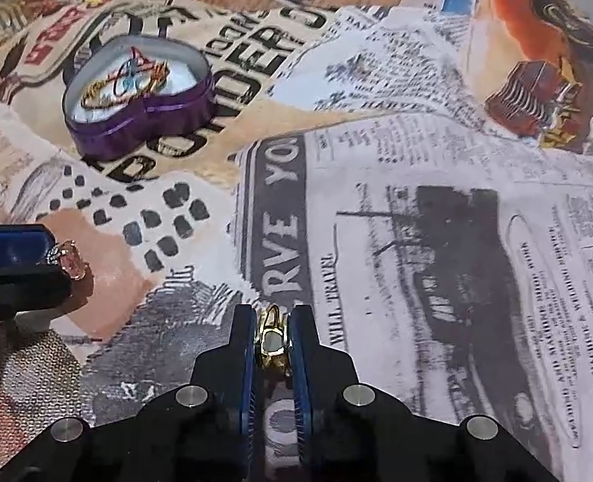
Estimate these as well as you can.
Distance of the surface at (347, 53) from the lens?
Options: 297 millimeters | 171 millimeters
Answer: 297 millimeters
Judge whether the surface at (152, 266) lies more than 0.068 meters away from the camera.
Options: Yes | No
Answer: Yes
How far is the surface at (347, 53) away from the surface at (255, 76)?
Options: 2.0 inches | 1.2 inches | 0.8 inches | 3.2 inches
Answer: 3.2 inches
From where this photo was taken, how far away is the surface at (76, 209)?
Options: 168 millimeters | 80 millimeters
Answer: 168 millimeters
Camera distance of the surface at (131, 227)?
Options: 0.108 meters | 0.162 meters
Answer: 0.162 meters
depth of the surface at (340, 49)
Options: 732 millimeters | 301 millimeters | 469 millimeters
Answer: 301 millimeters
